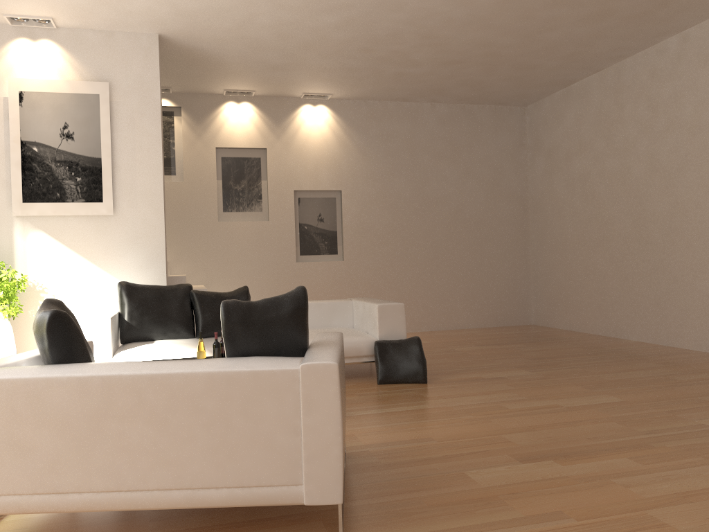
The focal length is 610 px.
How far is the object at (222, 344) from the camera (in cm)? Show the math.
Endpoints: (222, 333), (225, 357)
Real span: about 18.2 cm
Span in pixels = sqrt((225 - 222)^2 + (357 - 333)^2) = 24 px
Distance from the camera = focal length * real span / span in pixels = 610 * 18.2 / 24 = 462.6 cm
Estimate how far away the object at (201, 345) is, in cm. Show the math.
Endpoints: (200, 331), (203, 358)
Real span: about 20.8 cm
Span in pixels = sqrt((203 - 200)^2 + (358 - 331)^2) = 27 px
Distance from the camera = focal length * real span / span in pixels = 610 * 20.8 / 27 = 469.9 cm
